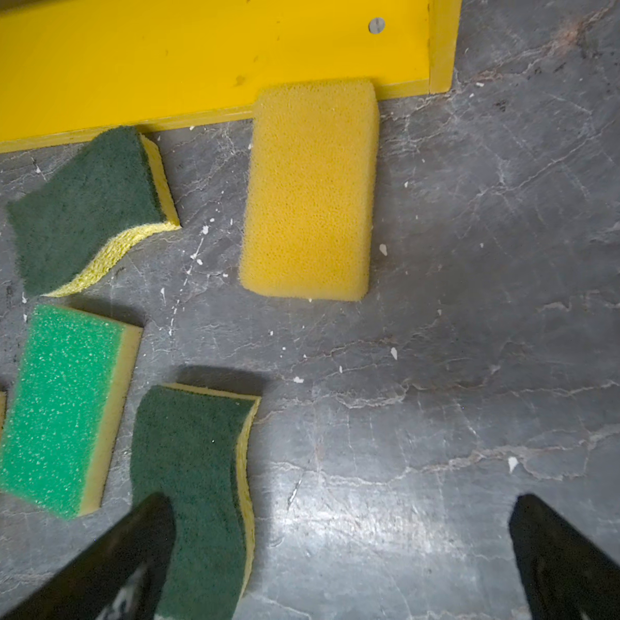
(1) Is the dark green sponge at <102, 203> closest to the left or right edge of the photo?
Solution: Left.
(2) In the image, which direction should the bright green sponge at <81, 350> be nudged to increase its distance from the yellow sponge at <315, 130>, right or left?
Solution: Left.
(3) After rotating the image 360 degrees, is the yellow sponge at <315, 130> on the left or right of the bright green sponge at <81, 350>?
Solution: Right.
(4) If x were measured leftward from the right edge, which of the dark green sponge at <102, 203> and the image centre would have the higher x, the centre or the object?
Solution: The object.
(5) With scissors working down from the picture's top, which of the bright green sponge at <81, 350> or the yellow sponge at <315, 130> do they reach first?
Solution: The yellow sponge.
